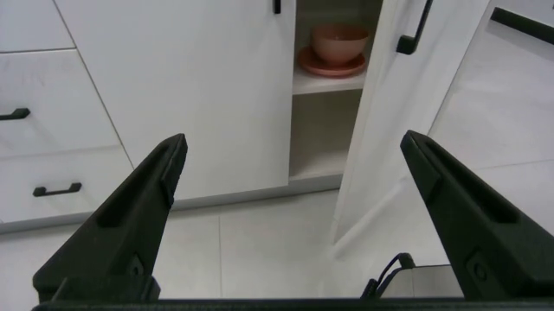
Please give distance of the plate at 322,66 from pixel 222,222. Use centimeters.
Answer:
roughly 50.8cm
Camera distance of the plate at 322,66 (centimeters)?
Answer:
roughly 67.4cm
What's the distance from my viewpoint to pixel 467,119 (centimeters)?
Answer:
roughly 123.0cm
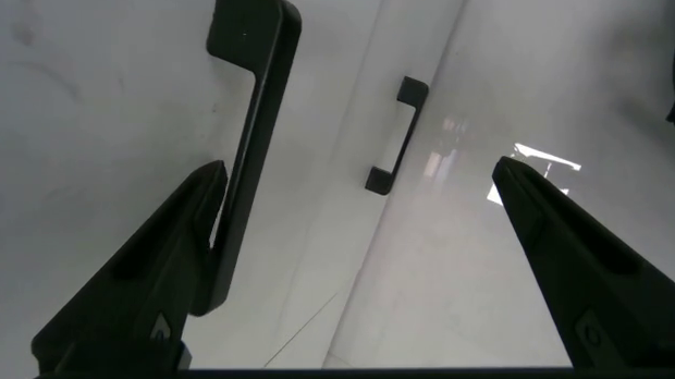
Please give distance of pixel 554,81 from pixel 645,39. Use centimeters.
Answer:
roughly 9.9cm
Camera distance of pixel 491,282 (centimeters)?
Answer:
roughly 50.7cm
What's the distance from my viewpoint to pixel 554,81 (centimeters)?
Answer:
roughly 44.5cm
